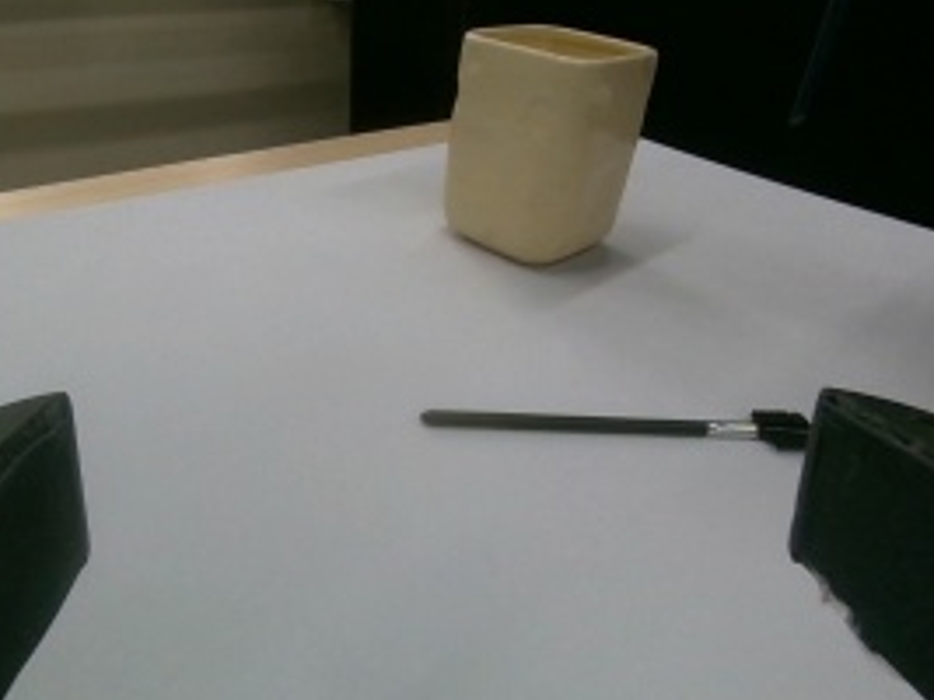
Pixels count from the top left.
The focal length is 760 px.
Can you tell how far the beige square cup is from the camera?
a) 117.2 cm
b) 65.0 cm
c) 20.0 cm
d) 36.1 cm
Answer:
d)
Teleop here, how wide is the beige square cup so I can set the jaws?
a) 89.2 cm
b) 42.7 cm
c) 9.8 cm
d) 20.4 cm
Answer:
c)
